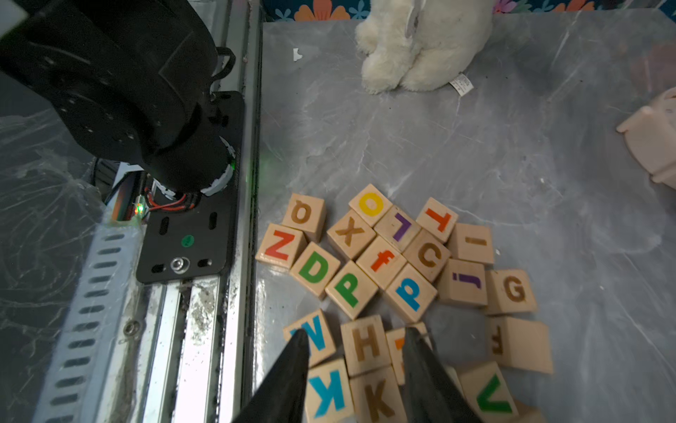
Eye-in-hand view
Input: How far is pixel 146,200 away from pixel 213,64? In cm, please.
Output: 13.4 cm
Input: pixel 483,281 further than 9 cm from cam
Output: Yes
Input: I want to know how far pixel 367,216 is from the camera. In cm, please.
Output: 20.0 cm
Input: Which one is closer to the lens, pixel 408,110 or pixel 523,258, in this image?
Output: Pixel 523,258
